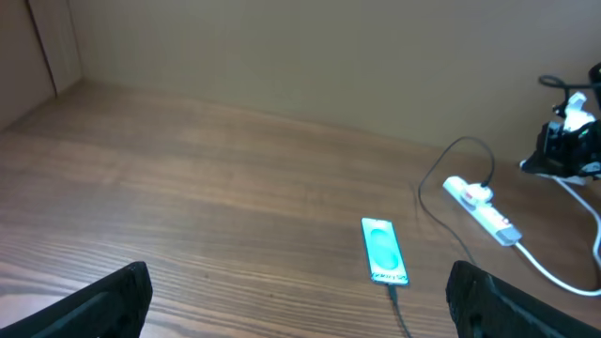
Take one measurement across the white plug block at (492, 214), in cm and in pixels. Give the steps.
Real size: about 20.2 cm
Endpoints: (455, 176), (518, 240)
Apparent size = sqrt((518 - 455)^2 + (240 - 176)^2) = 90 px
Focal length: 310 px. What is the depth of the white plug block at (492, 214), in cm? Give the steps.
Depth = focal length * real size / apparent size = 310 * 20.2 / 90 = 69.6 cm
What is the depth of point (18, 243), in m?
0.445
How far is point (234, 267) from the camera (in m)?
0.494
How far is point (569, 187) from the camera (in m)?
0.939
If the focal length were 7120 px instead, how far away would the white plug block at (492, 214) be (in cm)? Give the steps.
Depth = focal length * real size / apparent size = 7120 * 20.2 / 90 = 1598.0 cm
